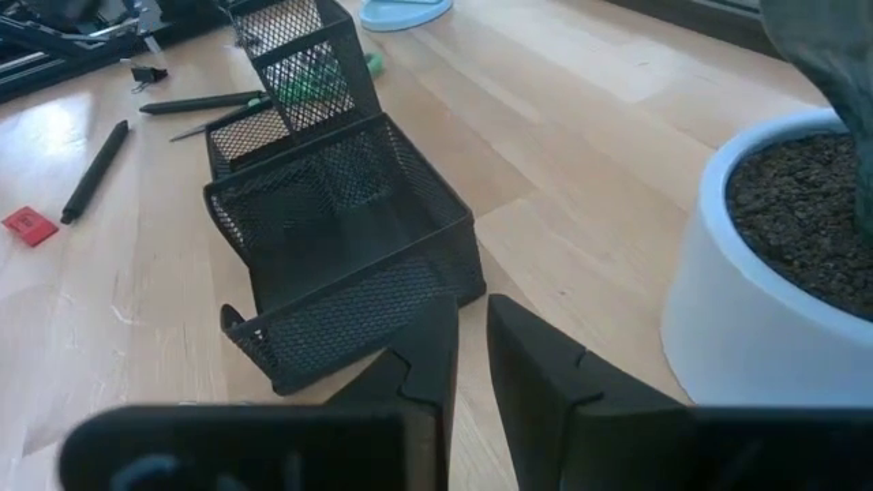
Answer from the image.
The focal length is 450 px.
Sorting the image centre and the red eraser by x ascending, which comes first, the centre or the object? the object
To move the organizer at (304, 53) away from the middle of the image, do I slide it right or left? left
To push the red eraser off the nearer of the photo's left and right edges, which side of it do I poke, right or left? right
